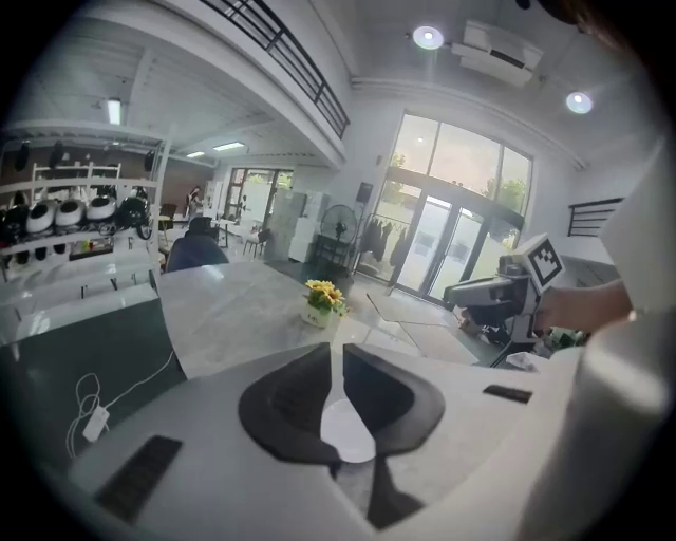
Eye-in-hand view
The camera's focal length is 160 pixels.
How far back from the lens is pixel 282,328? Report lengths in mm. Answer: Its depth is about 543 millimetres.
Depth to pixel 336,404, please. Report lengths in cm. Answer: 31.6 centimetres or so.
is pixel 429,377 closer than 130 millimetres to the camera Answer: Yes.
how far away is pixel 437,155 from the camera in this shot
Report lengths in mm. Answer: 2916 millimetres from the camera.
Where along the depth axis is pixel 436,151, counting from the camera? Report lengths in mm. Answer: Depth: 2903 millimetres.
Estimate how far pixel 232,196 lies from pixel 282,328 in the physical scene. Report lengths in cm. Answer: The distance is about 623.0 centimetres.
